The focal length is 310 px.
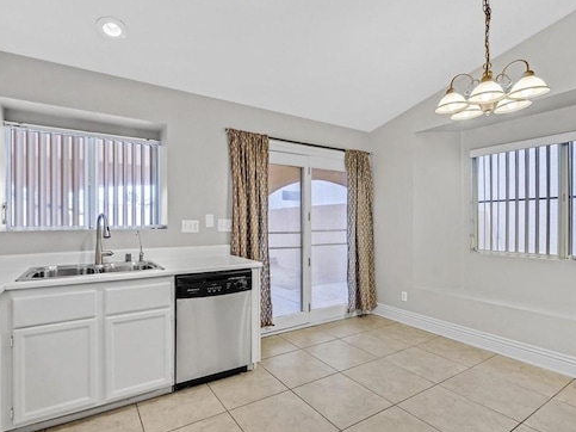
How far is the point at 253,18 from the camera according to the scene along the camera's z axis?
93.3 inches

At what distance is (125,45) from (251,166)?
5.00 feet

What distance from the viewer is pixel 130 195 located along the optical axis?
2816 mm

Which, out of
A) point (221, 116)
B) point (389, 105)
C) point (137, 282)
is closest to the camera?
point (137, 282)

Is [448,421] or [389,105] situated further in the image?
[389,105]

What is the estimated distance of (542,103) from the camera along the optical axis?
3.18 metres

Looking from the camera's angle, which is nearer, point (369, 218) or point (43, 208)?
point (43, 208)

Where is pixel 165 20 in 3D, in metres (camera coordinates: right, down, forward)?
(-0.90, -1.42, 2.22)

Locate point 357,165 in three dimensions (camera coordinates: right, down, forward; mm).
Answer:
(887, -671, 4300)

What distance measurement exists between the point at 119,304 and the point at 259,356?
129 centimetres

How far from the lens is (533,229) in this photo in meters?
3.74

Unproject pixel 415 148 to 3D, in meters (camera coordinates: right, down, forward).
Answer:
(1.53, -0.82, 4.05)

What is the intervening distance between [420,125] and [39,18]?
12.5 ft

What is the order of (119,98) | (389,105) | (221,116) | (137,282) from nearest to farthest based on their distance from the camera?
(137,282)
(119,98)
(221,116)
(389,105)

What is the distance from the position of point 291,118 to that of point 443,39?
1584 mm

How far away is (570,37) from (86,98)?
4.03m

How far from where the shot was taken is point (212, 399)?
223 centimetres

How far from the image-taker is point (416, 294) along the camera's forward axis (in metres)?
4.04

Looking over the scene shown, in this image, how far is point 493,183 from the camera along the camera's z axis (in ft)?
13.3

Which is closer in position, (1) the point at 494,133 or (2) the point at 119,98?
(2) the point at 119,98

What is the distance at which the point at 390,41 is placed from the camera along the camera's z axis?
2.90 metres

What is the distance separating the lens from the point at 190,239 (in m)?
2.99

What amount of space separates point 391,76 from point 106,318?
3.41 meters
